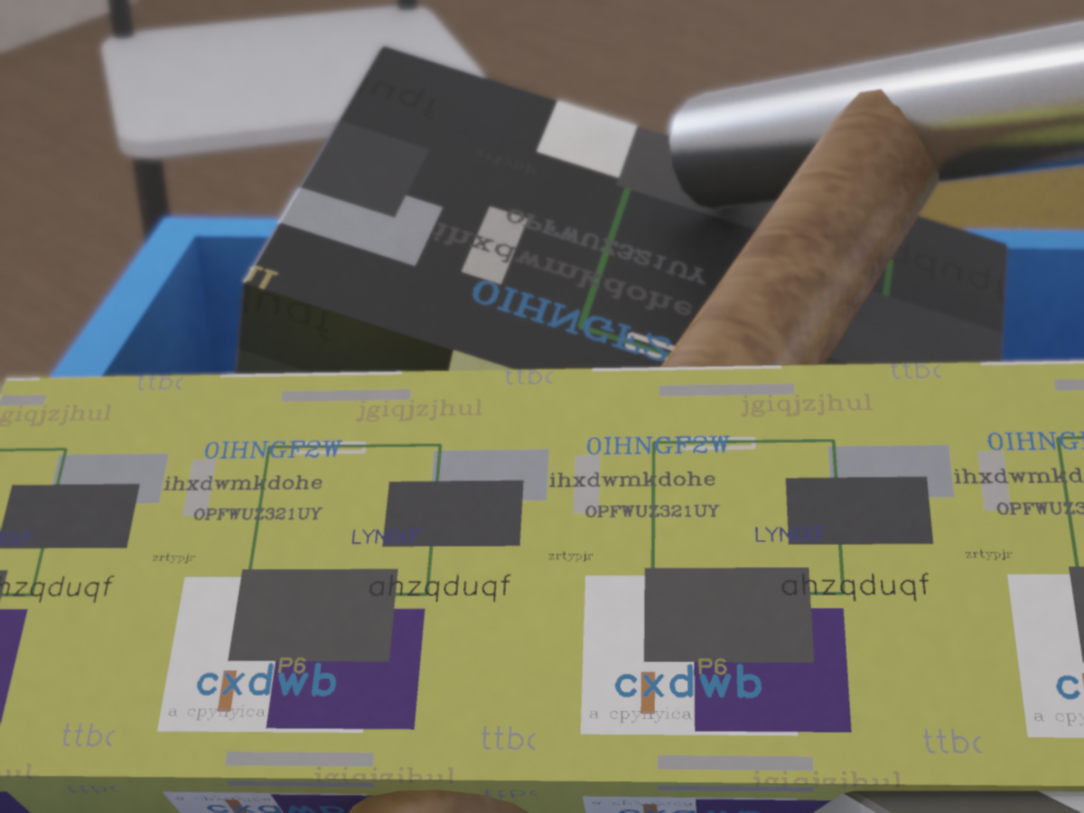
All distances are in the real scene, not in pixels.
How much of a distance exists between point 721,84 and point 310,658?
10.372ft

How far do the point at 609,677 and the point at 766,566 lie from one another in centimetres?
3.1

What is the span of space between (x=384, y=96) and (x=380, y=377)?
0.401 ft

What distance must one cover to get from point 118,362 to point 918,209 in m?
0.201

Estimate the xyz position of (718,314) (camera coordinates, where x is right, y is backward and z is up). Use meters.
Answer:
(0.032, -0.293, 0.017)

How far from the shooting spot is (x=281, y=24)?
2.129m

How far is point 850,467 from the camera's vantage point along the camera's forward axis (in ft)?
0.853

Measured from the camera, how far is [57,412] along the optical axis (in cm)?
28.0

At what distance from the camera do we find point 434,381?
0.907 ft

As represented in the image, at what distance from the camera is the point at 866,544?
0.252 metres

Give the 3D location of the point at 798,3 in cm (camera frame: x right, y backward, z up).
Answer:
(61.0, -381.6, 96.1)

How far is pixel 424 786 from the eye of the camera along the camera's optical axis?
0.790ft

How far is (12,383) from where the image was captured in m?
0.285

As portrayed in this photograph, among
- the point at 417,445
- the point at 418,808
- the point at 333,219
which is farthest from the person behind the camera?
the point at 333,219

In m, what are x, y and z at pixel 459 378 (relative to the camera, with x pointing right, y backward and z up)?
(-0.014, -0.276, 0.005)

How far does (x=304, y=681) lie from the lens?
0.249 meters

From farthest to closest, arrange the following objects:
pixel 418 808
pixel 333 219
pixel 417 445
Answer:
pixel 333 219 > pixel 417 445 > pixel 418 808

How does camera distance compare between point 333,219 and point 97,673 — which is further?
point 333,219

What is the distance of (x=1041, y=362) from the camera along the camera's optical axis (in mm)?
267

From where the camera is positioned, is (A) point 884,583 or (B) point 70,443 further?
(B) point 70,443

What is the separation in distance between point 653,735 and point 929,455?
6.5 cm

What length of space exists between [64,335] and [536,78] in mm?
1349
